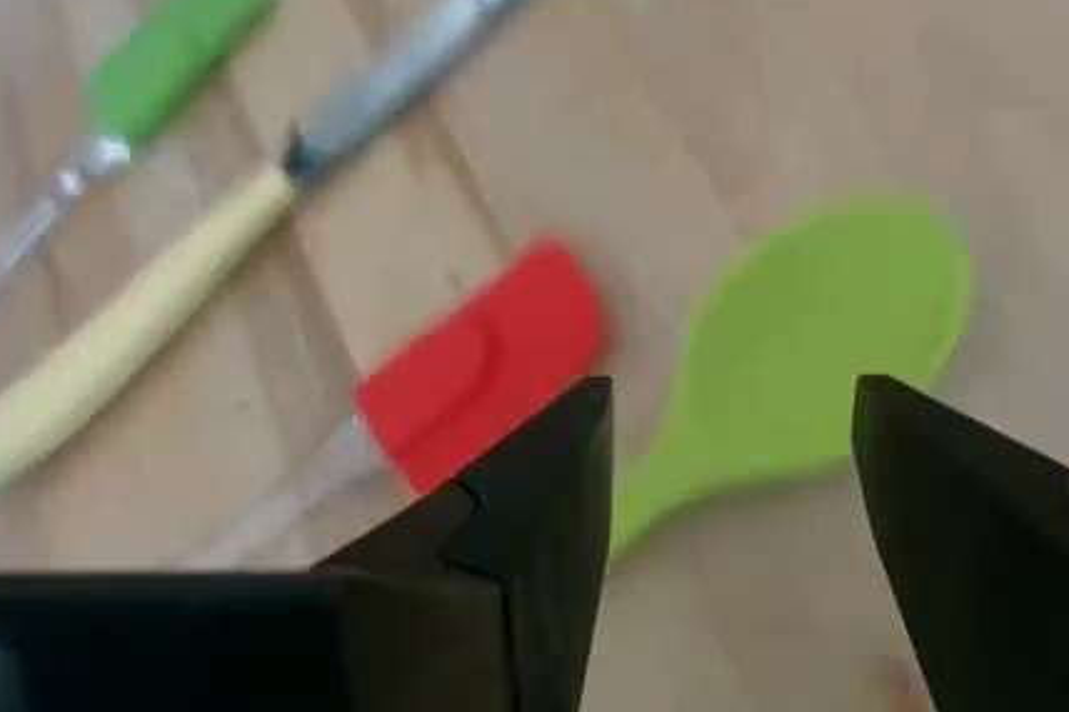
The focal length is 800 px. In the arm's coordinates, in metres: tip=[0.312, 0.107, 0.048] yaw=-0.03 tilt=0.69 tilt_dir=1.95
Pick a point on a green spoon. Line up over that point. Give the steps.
Green spoon: at (812, 338)
Spot straight below the gripper: (780, 421)
Offset right in the picture ~ 0.007 m
Offset up in the picture ~ 0.015 m
Picture right, in the arm's axes = (cos(yaw), sin(yaw)) = (cos(-0.03), sin(-0.03)) = (1.000, -0.030)
Picture up, in the arm's axes = (-sin(yaw), cos(yaw)) = (0.030, 1.000)
Move = offset right * picture right + offset up * picture up = 0.007 * (1.000, -0.030) + 0.015 * (0.030, 1.000) = (0.007, 0.015) m
New position = tip + move = (0.312, 0.107) + (0.007, 0.015) = (0.319, 0.122) m
Distance to move = sqrt(0.007**2 + 0.015**2) = 0.017 m
Lined up before the move (within 0.02 m)? 0.017 < 0.02, so yes
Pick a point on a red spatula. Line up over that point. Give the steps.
Red spatula: at (485, 365)
Spot straight below the gripper: (780, 421)
Offset right in the picture ~ -0.063 m
Offset up in the picture ~ 0.012 m
Picture right, in the arm's axes = (cos(yaw), sin(yaw)) = (cos(-0.03), sin(-0.03)) = (1.000, -0.030)
Picture up, in the arm's axes = (-sin(yaw), cos(yaw)) = (0.030, 1.000)
Move = offset right * picture right + offset up * picture up = -0.063 * (1.000, -0.030) + 0.012 * (0.030, 1.000) = (-0.063, 0.014) m
New position = tip + move = (0.312, 0.107) + (-0.063, 0.014) = (0.249, 0.121) m
Distance to move = sqrt((-0.063)**2 + 0.014**2) = 0.065 m
Lined up before the move (within 0.02 m)? 0.065 >= 0.02, so no
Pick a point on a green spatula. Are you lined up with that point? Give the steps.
Green spatula: at (166, 46)
Spot straight below the gripper: (780, 421)
Offset right in the picture ~ -0.176 m
Offset up in the picture ~ 0.110 m
Picture right, in the arm's axes = (cos(yaw), sin(yaw)) = (cos(-0.03), sin(-0.03)) = (1.000, -0.030)
Picture up, in the arm's axes = (-sin(yaw), cos(yaw)) = (0.030, 1.000)
Move = offset right * picture right + offset up * picture up = -0.176 * (1.000, -0.030) + 0.110 * (0.030, 1.000) = (-0.173, 0.115) m
New position = tip + move = (0.312, 0.107) + (-0.173, 0.115) = (0.139, 0.222) m
Distance to move = sqrt((-0.173)**2 + 0.115**2) = 0.208 m
Lined up (within 0.02 m)? 0.208 >= 0.02, so no
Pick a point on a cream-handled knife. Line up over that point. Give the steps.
Cream-handled knife: at (126, 326)
Spot straight below the gripper: (780, 421)
Offset right in the picture ~ -0.164 m
Offset up in the picture ~ 0.025 m
Picture right, in the arm's axes = (cos(yaw), sin(yaw)) = (cos(-0.03), sin(-0.03)) = (1.000, -0.030)
Picture up, in the arm's axes = (-sin(yaw), cos(yaw)) = (0.030, 1.000)
Move = offset right * picture right + offset up * picture up = -0.164 * (1.000, -0.030) + 0.025 * (0.030, 1.000) = (-0.163, 0.030) m
New position = tip + move = (0.312, 0.107) + (-0.163, 0.030) = (0.149, 0.137) m
Distance to move = sqrt((-0.163)**2 + 0.030**2) = 0.166 m
Lined up before the move (within 0.02 m)? 0.166 >= 0.02, so no
